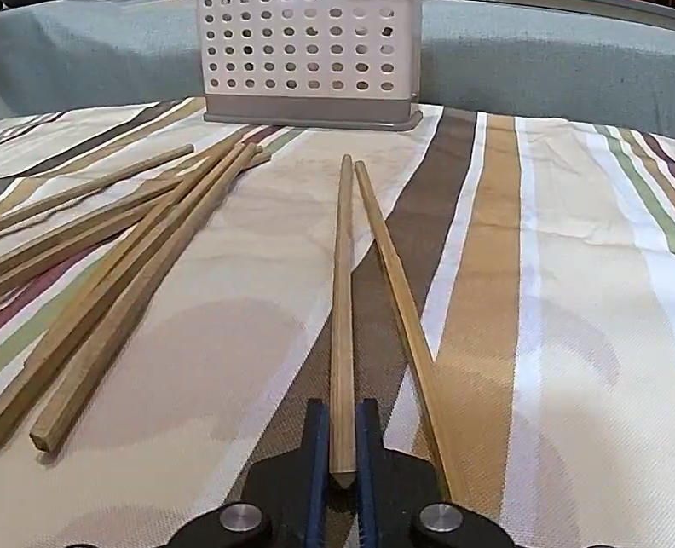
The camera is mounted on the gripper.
(1) Distance of the point at x=304, y=8 from the lens? Tell me briefly.
Solution: About 36.4 cm.
(2) Which is nearer to us in this shot, the point at x=33, y=233 or the point at x=389, y=13? Tell me briefly.
Solution: The point at x=33, y=233 sits closer.
(3) Tell which is farther away: the point at x=89, y=505 or the point at x=431, y=275. Tell me briefly.
Solution: The point at x=431, y=275, I'd say.
(4) what is distance of the point at x=63, y=512 to the camera
Tell me briefly.
Solution: The depth is 10.8 cm.
(5) Checking: how far is the point at x=408, y=38 from my camera right now? Tell me briefly.
Solution: Approximately 36.1 cm.
(6) Could you work out the distance between the point at x=389, y=13 and the point at x=89, y=505? Tell me briefly.
Solution: That's roughly 36.2 cm.
